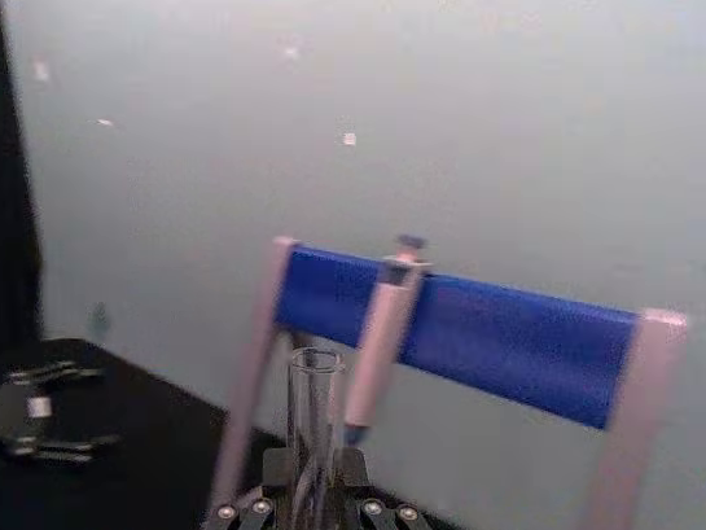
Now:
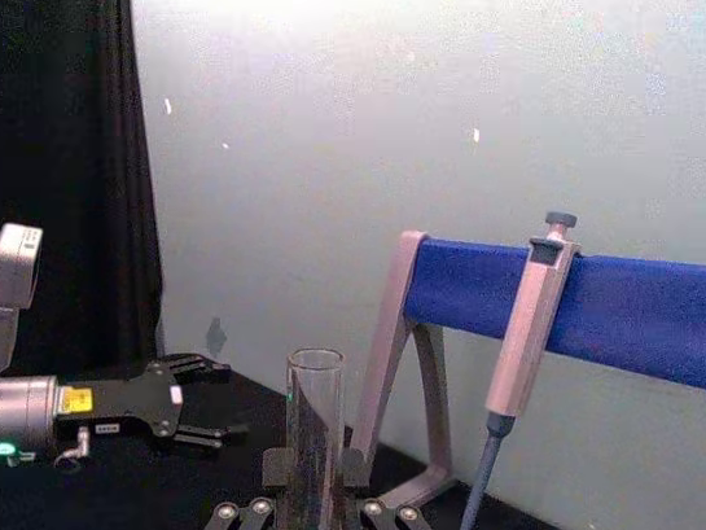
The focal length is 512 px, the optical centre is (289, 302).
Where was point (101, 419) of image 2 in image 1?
out of view
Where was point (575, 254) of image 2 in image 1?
[424, 274]
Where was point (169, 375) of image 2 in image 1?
[32, 385]
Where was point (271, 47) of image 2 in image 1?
[153, 21]
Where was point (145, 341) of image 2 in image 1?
[23, 324]
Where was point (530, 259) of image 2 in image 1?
[380, 280]
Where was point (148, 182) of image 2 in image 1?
[22, 153]
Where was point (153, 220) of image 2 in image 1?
[29, 196]
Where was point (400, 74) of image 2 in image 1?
[282, 69]
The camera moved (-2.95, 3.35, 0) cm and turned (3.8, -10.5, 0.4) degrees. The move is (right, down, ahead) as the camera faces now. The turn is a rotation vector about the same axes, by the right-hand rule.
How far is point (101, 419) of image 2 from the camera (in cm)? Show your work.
Same point in image 1: out of view, so can't triangulate
Depth by eye ~ 39.5 cm
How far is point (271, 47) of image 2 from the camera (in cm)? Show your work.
Same point in image 1: (153, 21)
Lens distortion: small
With the camera's turn undone = (153, 21) rotated by (-3.8, 10.5, -0.4) degrees = (251, 72)
Shift in y = 72 - 47 = 25 px
Pixels from centre = 72 - 302 = -230 px
Depth = (focal length * move down - pixels from centre * move ahead) / shift = (512 * 3.35 - (-230) * 0) / 25 = (1715.2 - 0) / 25 = 1715.2 / 25 = 68.6 cm
